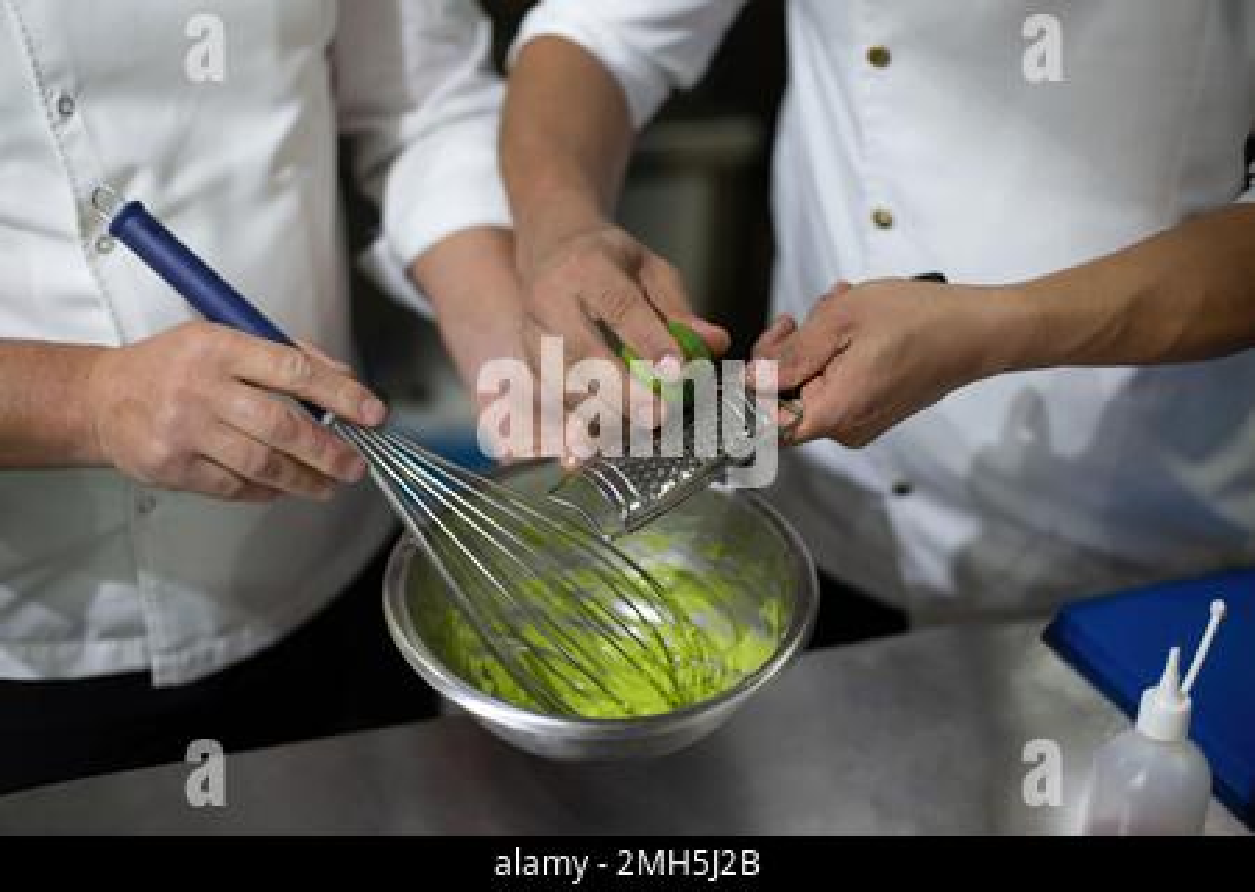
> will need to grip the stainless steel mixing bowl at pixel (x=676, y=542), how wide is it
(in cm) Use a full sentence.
The width of the stainless steel mixing bowl at pixel (x=676, y=542) is 21.7 centimeters.
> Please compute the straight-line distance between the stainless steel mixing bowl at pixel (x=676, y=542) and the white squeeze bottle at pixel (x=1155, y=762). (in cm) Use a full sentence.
From the stainless steel mixing bowl at pixel (x=676, y=542) to the white squeeze bottle at pixel (x=1155, y=762) it is 30.4 centimeters.
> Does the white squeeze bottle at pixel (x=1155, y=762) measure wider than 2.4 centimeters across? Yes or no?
Yes.
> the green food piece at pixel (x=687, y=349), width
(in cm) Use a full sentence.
Edge to edge, the green food piece at pixel (x=687, y=349) spans 3.9 centimeters.
